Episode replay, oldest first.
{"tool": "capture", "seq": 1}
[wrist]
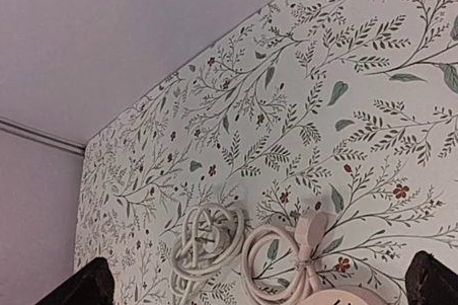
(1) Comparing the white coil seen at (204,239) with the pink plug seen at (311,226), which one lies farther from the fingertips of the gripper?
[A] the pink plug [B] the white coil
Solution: B
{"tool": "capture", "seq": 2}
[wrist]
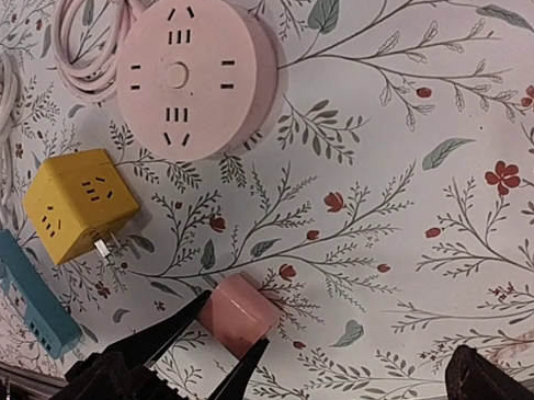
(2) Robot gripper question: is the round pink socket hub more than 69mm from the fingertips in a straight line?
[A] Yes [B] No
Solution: A
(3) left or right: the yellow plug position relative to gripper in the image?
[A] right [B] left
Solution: B
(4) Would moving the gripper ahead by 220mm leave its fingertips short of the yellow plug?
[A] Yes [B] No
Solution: B
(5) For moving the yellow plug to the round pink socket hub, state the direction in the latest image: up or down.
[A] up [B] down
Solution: A
